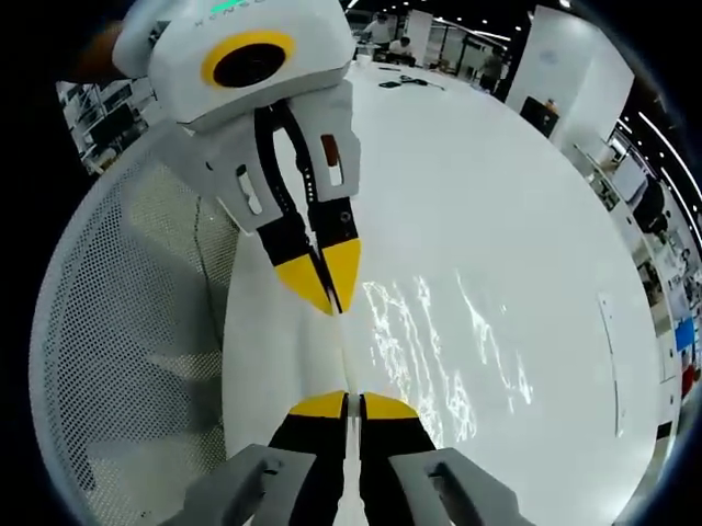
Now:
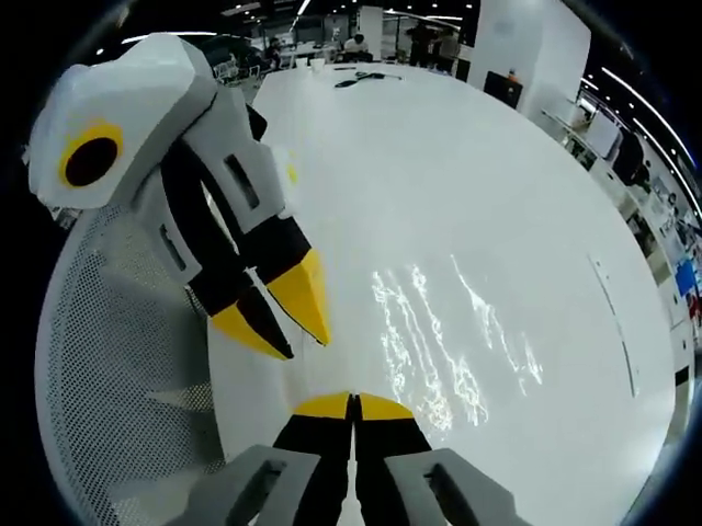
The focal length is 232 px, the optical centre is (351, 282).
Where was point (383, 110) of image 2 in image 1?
[425, 117]
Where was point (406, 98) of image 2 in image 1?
[447, 109]
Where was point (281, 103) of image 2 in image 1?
hidden
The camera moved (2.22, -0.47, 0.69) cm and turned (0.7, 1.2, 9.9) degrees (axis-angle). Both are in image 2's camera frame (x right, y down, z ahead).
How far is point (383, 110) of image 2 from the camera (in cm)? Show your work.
Same point in image 1: (425, 117)
Lens distortion: too large to triangulate
Depth by eye ≈ 44.2 cm
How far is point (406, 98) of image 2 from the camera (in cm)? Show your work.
Same point in image 1: (447, 109)
Lens distortion: too large to triangulate
Depth by eye ≈ 51.5 cm
